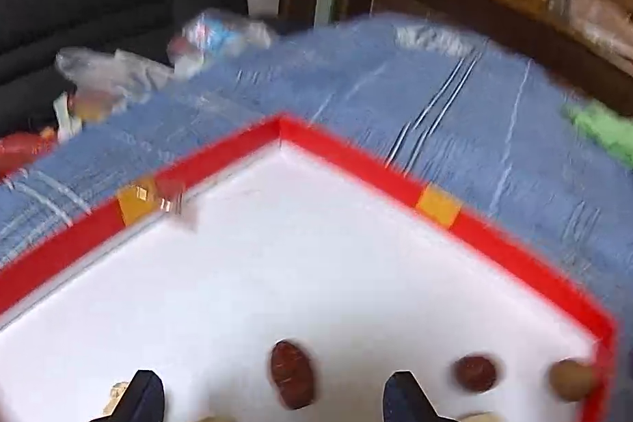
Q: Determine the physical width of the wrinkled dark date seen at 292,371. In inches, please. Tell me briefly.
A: 0.7 inches, roughly.
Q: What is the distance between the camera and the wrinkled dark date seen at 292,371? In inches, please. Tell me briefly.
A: Somewhere near 6.5 inches.
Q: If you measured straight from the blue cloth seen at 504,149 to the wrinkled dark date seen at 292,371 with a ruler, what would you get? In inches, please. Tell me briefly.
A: They're about 12.4 inches apart.
